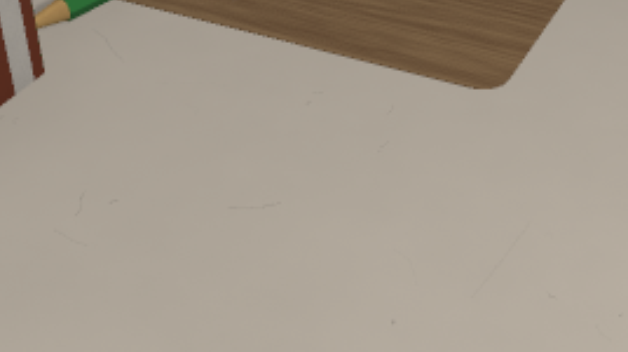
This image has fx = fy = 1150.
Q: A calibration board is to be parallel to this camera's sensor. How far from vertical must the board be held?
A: 37°
